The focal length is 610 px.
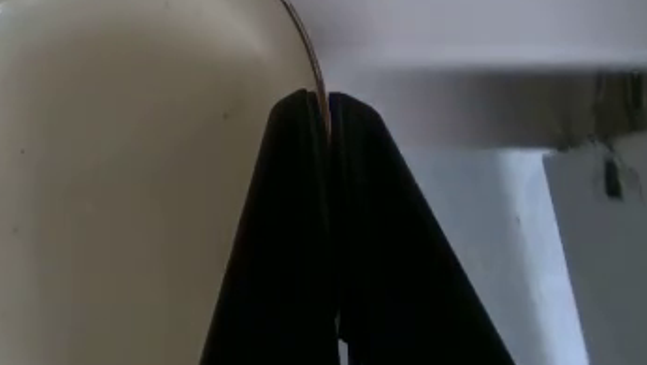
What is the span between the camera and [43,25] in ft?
0.54

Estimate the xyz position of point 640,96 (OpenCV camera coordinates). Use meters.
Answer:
(0.169, -0.047, 0.338)

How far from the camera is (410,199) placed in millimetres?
97

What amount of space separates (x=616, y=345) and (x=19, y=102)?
40.4 cm

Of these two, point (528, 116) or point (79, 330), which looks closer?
point (79, 330)

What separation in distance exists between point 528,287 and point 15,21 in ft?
1.77

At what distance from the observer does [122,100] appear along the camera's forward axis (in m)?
0.16

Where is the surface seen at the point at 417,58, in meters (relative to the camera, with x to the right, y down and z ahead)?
(0.034, -0.044, 0.221)

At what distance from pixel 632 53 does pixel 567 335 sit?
17.55 inches

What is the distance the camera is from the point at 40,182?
164 mm

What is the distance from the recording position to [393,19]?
8.73 inches

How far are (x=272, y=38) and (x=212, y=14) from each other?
0.064 ft

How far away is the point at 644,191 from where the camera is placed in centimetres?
35.0

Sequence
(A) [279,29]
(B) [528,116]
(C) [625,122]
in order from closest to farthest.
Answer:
(A) [279,29] < (C) [625,122] < (B) [528,116]

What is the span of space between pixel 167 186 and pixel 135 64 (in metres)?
0.03

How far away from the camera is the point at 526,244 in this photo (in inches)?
23.82

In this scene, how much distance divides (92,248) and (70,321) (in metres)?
0.02

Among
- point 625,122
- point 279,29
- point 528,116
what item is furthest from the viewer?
point 528,116

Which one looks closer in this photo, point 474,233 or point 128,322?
point 128,322

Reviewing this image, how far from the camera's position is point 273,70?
0.495 ft

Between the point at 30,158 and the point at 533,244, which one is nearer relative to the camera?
the point at 30,158

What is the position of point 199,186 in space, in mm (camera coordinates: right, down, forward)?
(-32, 1, 156)

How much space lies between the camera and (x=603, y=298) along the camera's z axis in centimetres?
43.4
